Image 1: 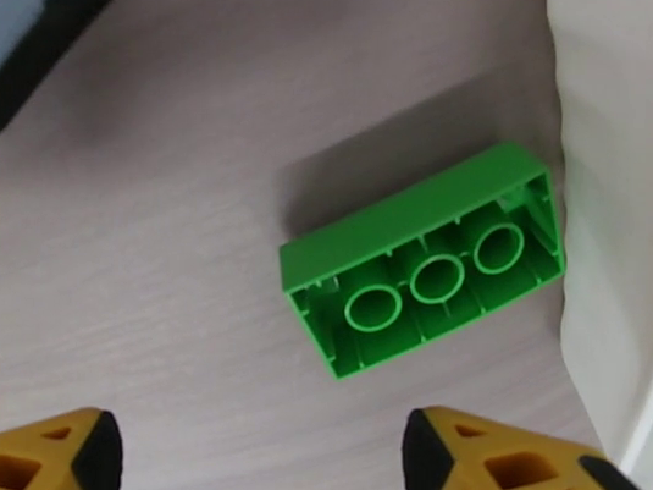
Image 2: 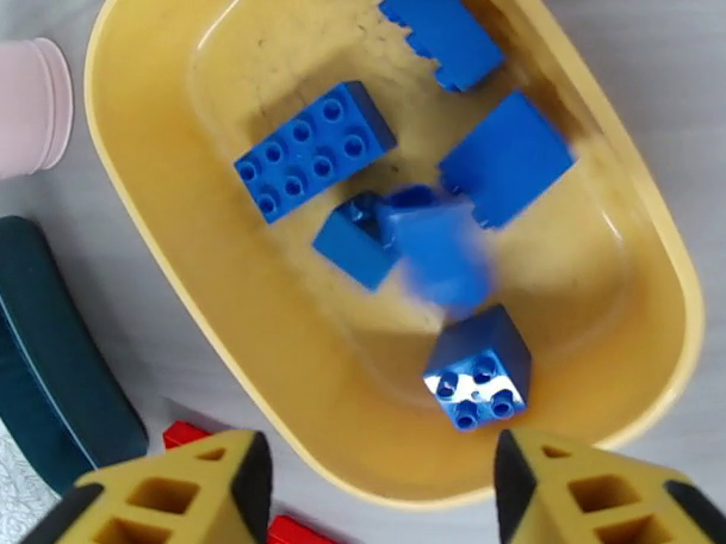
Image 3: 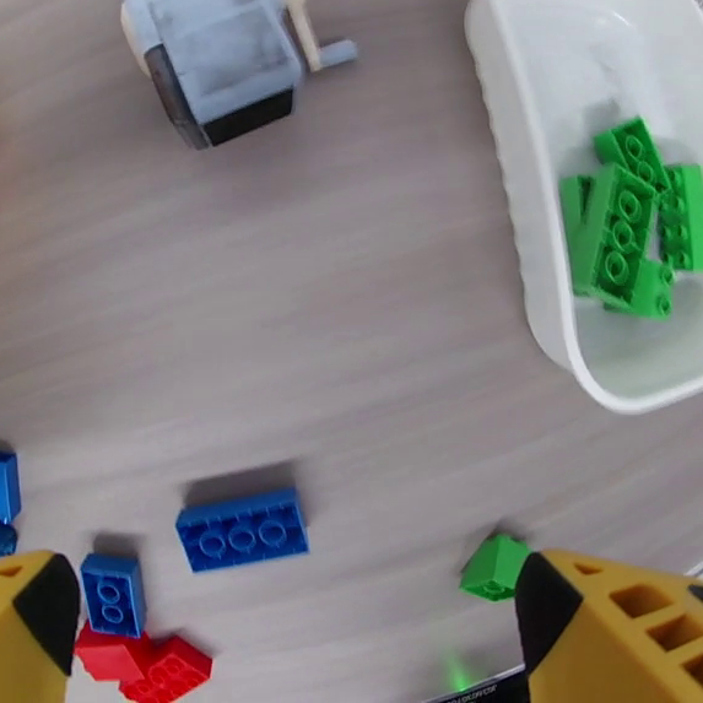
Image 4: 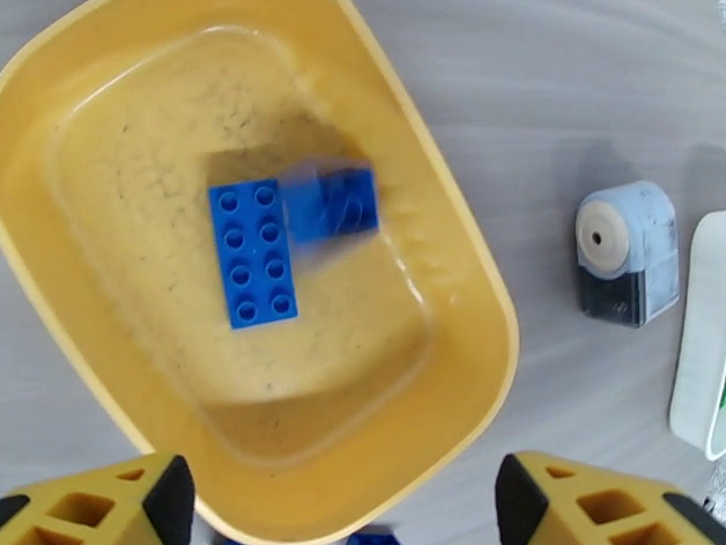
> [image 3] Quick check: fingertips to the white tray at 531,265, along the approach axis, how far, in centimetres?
Approximately 15.4 centimeters
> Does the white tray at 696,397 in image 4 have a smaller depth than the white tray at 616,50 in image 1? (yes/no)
No
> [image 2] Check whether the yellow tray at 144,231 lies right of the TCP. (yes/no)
No
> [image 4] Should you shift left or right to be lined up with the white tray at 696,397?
Right
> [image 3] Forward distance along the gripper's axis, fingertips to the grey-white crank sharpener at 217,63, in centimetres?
Approximately 15.1 centimeters
